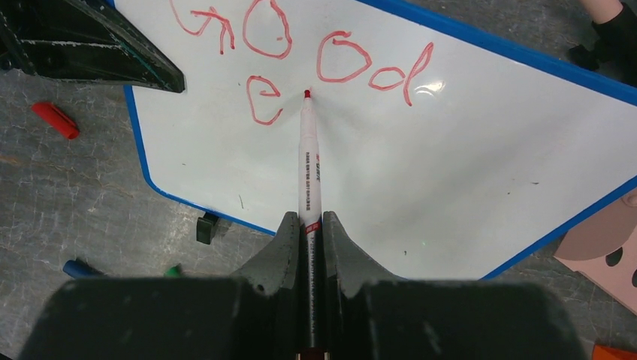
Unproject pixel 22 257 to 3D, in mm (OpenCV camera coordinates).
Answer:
(-280, 73, 305)

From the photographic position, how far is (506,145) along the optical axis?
17.2 cm

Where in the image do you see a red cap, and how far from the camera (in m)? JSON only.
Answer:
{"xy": [54, 120], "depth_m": 0.294}

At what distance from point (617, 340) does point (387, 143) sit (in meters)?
0.35

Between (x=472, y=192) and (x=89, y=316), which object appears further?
(x=472, y=192)

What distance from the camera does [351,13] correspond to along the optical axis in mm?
146

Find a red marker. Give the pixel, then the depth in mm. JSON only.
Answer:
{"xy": [309, 157], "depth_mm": 154}

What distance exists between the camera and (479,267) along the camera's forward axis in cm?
24.9

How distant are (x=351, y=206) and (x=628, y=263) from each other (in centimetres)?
23.9

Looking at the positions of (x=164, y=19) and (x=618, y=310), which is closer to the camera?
(x=164, y=19)

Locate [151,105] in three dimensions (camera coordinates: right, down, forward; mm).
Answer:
(-111, -51, 215)

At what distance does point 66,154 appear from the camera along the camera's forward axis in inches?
12.00

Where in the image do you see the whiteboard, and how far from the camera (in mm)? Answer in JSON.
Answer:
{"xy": [466, 172], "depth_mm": 191}

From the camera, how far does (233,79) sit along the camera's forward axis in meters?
0.19

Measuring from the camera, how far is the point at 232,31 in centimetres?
16.5

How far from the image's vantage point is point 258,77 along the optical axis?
181 mm

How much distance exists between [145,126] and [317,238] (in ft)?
0.60

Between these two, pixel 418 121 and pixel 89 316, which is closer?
pixel 89 316

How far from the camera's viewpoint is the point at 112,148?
1.004ft

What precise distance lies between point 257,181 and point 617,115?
0.21m
